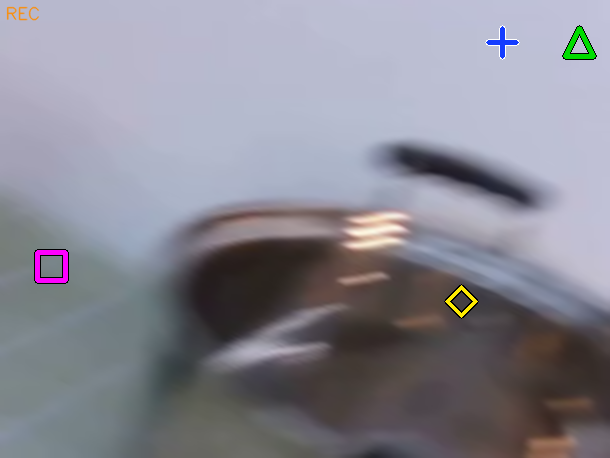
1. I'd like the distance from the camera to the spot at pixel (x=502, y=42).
0.588 metres
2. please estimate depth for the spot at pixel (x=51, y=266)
0.652 metres
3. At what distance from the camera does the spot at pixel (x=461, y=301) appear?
0.518 metres
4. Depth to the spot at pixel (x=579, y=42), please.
0.569 metres
